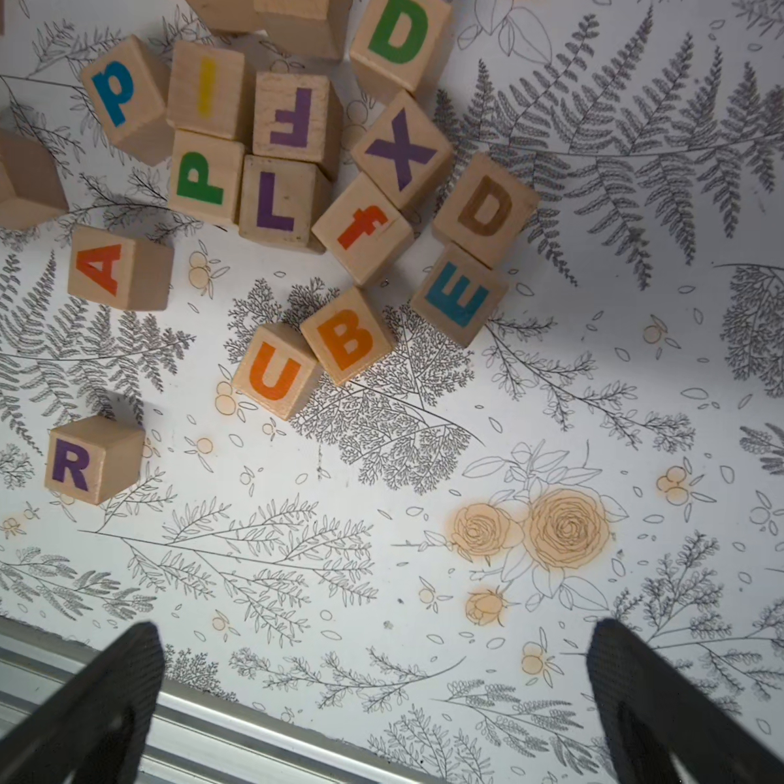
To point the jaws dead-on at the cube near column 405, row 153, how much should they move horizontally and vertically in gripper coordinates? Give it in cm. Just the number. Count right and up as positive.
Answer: (1.2, 9.0)
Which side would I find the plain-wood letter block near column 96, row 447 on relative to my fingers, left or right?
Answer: left
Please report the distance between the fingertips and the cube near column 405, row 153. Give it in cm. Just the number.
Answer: 15.5
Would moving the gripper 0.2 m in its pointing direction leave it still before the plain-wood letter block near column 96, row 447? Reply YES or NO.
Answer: NO
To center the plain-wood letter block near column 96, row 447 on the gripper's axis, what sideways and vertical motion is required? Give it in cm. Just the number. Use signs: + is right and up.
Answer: (-12.9, -2.4)
